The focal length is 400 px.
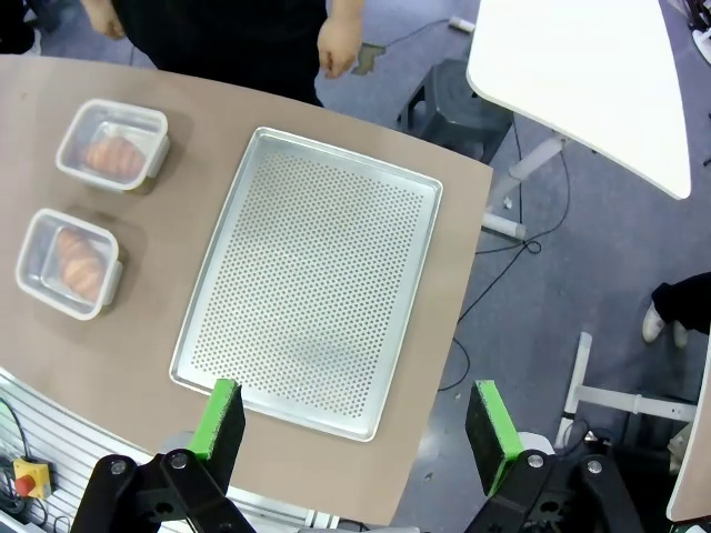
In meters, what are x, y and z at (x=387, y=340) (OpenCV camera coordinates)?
(0.044, 0.095, 0.571)

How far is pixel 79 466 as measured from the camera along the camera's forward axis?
1.992 feet

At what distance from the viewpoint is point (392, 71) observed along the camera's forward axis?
64.72 inches

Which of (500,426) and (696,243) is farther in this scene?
(696,243)

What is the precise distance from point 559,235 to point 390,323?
1.346 metres

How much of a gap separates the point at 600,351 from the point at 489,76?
1426 millimetres

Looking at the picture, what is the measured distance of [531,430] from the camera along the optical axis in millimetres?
1489

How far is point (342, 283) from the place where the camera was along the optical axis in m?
0.578

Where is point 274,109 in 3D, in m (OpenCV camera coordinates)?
(-0.132, -0.268, 0.608)

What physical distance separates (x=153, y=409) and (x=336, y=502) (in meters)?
0.306

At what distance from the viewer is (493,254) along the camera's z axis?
1.552 m

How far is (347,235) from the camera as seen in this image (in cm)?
58.9

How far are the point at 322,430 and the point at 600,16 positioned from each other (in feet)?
3.720

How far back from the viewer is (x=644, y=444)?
1.476 meters

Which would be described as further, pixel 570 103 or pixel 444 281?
pixel 570 103

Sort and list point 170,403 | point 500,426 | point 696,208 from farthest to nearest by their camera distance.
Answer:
point 696,208, point 170,403, point 500,426

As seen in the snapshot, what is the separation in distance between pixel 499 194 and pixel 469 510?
126.5 cm

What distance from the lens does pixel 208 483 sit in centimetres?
8.2

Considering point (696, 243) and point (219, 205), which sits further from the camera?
point (696, 243)

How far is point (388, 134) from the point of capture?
62.0 centimetres

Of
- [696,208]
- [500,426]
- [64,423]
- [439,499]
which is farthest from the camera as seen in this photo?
[696,208]

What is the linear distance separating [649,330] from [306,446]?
5.779ft

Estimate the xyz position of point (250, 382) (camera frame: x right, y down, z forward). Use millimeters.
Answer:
(-151, 154, 546)
